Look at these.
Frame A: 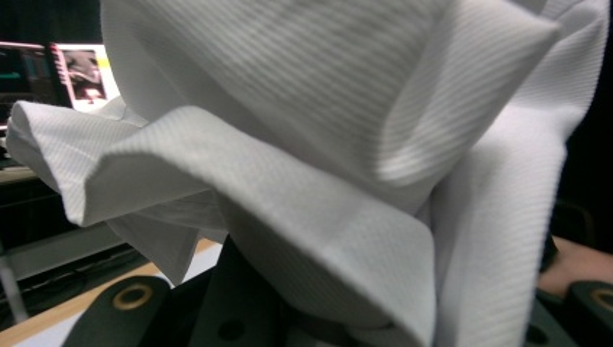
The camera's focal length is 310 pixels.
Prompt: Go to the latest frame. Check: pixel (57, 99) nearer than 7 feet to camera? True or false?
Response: true

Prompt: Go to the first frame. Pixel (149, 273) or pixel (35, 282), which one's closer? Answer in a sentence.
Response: The nearer one is pixel (149, 273).

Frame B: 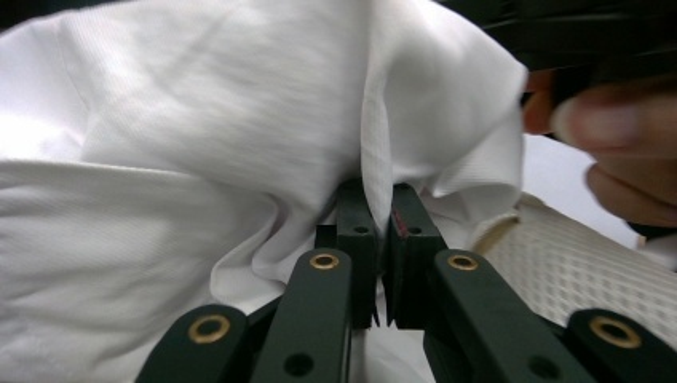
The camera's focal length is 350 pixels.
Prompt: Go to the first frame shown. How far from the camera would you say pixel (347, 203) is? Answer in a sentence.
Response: The camera is 0.2 feet from pixel (347, 203).

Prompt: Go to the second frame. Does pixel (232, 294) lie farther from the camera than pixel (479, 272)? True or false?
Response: true

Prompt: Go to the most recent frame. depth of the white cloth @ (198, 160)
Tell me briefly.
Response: Looks like 0.3 feet.

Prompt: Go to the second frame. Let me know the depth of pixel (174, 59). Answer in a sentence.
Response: That's 0.3 feet.

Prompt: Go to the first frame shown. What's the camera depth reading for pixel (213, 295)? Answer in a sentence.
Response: It's 0.2 feet away.

